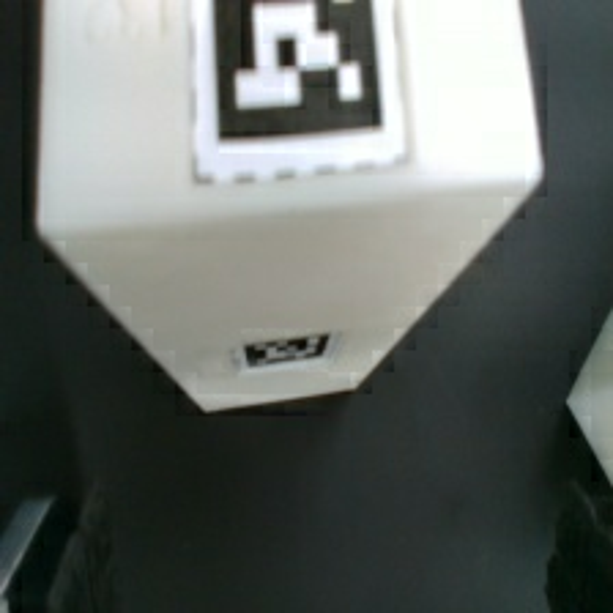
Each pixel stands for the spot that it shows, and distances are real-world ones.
Input: distance from the spot at pixel (461,436) to the spot at pixel (247,521)? No need to be exact. Reply in plain English.
Output: From the spot at pixel (461,436) to the spot at pixel (247,521) it is 8 centimeters.
Input: Estimate the distance between the camera and the spot at pixel (34,439). No need to be exact. Reply in plain English.
Output: From the lens, the spot at pixel (34,439) is about 16 centimeters away.
Input: Can you tell if the spot at pixel (247,521) is more than 30 centimeters away from the camera? Reply YES or NO.
Output: NO
